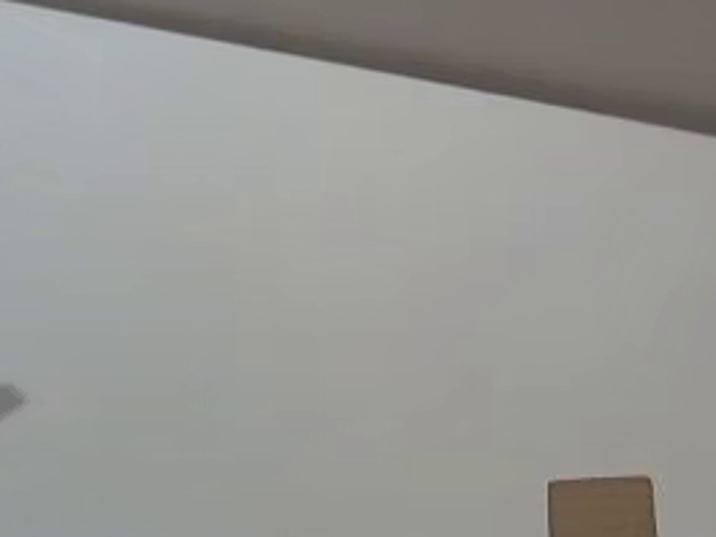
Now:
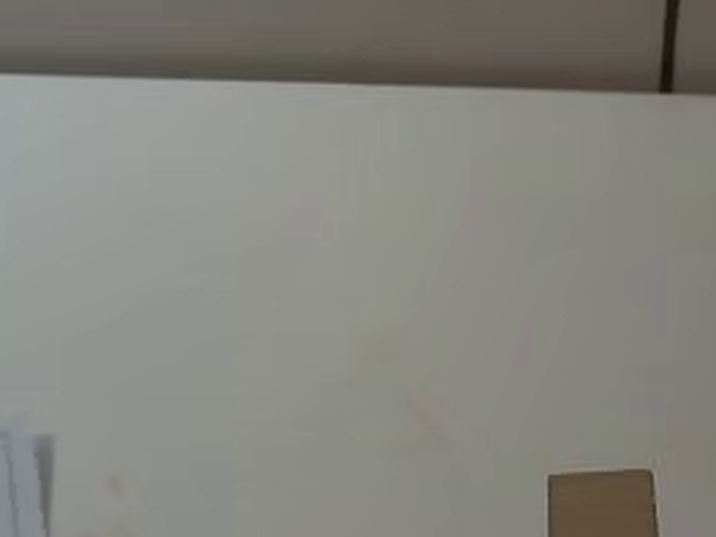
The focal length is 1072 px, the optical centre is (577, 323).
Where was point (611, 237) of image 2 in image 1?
out of view
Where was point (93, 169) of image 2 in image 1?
[709, 247]
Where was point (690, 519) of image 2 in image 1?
out of view
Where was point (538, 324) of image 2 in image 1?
out of view
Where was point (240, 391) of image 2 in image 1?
out of view
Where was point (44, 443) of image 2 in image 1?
out of view
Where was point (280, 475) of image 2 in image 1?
out of view
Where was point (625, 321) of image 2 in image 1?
out of view
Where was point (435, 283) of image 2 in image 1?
out of view
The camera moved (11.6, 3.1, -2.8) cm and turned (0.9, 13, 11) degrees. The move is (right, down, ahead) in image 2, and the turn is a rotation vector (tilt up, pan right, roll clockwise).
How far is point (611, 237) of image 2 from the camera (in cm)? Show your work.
Match in image 1: out of view, so can't triangulate
Depth ≈ 31.8 cm
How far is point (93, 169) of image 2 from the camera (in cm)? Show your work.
Match in image 1: (709, 247)
Lens distortion: small
Without the rotation = (709, 247) rotated by (-0.9, -13, -11) degrees = (451, 264)
Parallax in x = 451 − 93 = 358 px
Pixels from centre = 451 − 577 = -126 px
Depth = (focal length × move right − pixels from centre × move ahead) ÷ parallax = (1072 × 11.6 − (-126) × (-2.8)) ÷ 358 = (12435.2 − 352.8) ÷ 358 = 12082.4 ÷ 358 = 33.7 cm
